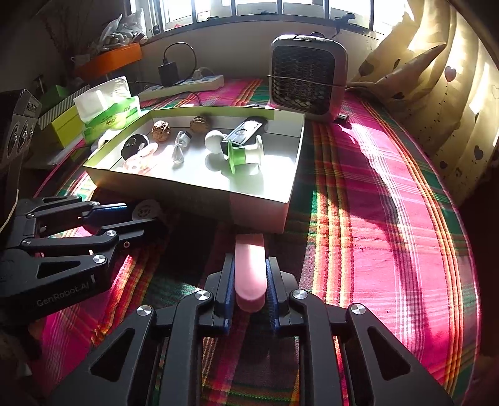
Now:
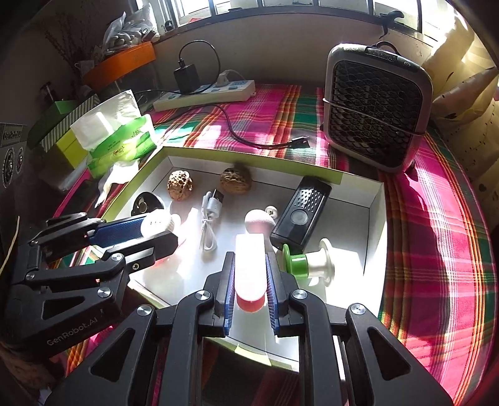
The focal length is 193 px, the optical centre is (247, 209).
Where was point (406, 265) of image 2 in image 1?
[336, 169]
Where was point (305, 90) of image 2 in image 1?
[265, 82]
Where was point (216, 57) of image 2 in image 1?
[194, 57]
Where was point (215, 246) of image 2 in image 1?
[182, 160]
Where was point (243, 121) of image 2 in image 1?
[211, 100]
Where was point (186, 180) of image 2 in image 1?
[166, 126]
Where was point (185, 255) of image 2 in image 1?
[160, 169]
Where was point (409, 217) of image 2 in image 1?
[338, 144]
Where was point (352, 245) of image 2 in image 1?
[285, 154]
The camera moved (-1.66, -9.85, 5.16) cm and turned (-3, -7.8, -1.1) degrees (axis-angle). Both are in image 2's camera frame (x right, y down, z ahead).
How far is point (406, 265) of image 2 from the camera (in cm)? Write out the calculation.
In image 1: (336, 169)
Lens distortion: too large to triangulate
Estimated depth ≈ 11.8 cm
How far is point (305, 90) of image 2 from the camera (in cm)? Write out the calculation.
In image 1: (265, 82)
Lens distortion: too large to triangulate
Estimated depth ≈ 34.7 cm
